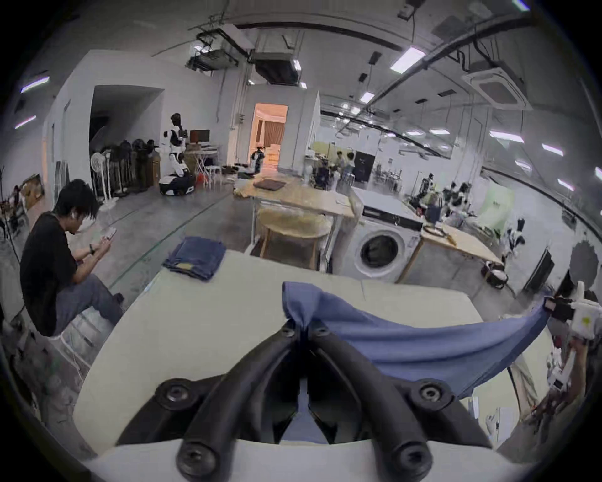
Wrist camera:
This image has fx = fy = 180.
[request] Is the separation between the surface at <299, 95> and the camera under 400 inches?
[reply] yes
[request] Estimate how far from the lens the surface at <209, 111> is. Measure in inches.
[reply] 155.9 inches
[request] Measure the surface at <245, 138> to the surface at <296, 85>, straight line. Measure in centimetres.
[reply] 246.8 centimetres
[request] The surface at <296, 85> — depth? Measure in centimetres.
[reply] 428.5 centimetres
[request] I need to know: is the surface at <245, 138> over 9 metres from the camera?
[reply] no
